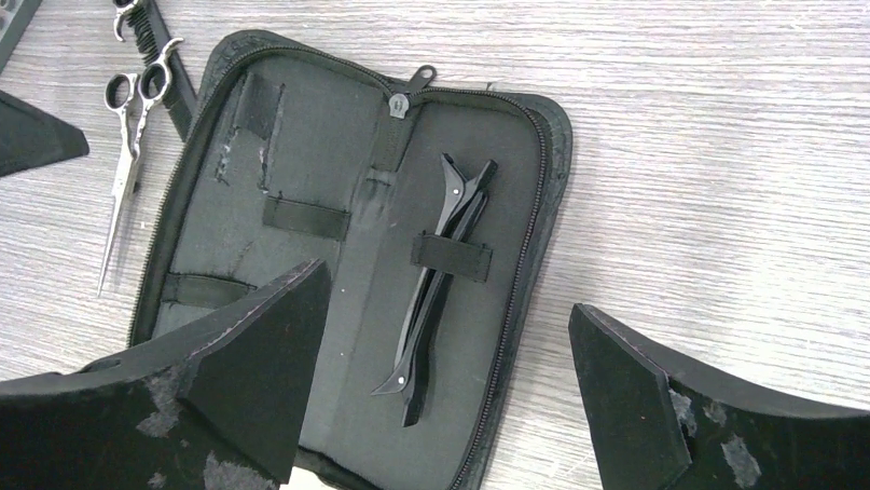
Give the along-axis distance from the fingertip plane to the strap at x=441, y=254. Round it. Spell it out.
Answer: Six centimetres
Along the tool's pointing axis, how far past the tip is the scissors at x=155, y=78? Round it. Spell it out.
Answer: Twenty centimetres
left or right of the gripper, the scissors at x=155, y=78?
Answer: Left
